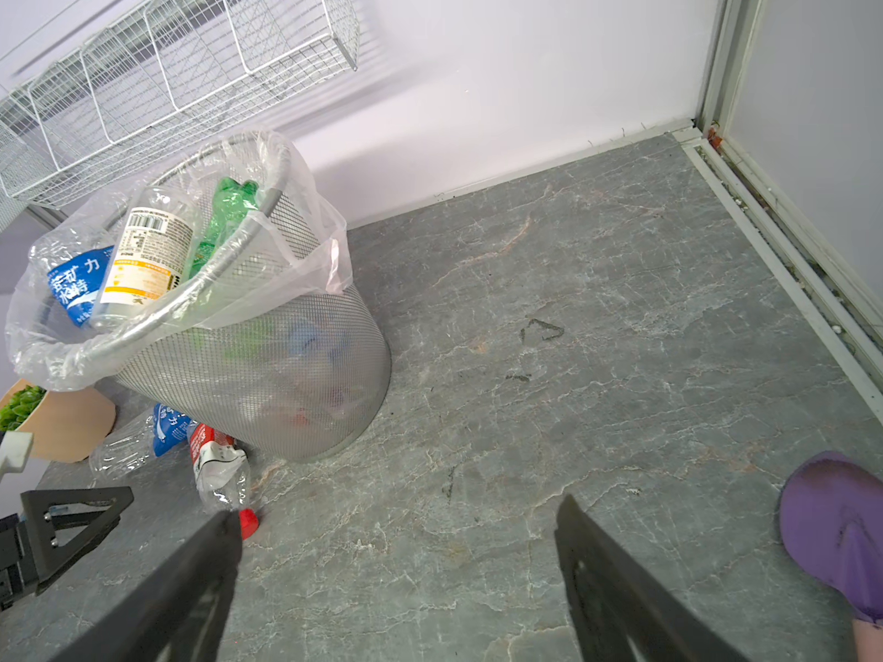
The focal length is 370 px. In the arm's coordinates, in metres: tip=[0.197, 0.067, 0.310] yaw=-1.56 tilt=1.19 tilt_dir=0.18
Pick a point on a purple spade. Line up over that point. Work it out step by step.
Purple spade: pixel (828, 516)
Going straight down, the gripper lands at: (531, 611)
Offset right in the image ≈ 0.216 m
Offset up in the image ≈ 0.044 m
Image right, in the arm's axes = (cos(yaw), sin(yaw)) = (cos(-1.56), sin(-1.56)) = (0.011, -1.000)
Image up, in the arm's axes = (-sin(yaw), cos(yaw)) = (1.000, 0.011)
Move = offset right · image right + offset up · image up = 0.216 · (0.011, -1.000) + 0.044 · (1.000, 0.011) = (0.046, -0.216) m
Goal = tip + move = (0.197, 0.067) + (0.046, -0.216) = (0.243, -0.149) m
Distance to move = √(0.046² + (-0.216)²) = 0.221 m
Already lined up (within 0.02 m)? 0.221 ≥ 0.02, so no
